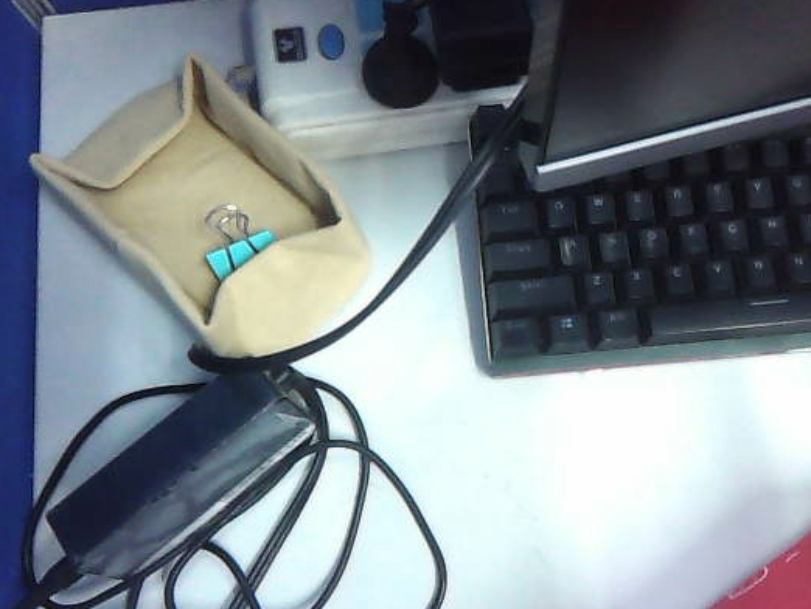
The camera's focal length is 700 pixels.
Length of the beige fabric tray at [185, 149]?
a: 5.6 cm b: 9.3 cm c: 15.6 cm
c
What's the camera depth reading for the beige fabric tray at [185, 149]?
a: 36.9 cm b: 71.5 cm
a
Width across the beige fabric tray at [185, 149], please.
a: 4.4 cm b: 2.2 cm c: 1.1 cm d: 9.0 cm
d
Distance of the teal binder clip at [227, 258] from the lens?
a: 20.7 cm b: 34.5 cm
b
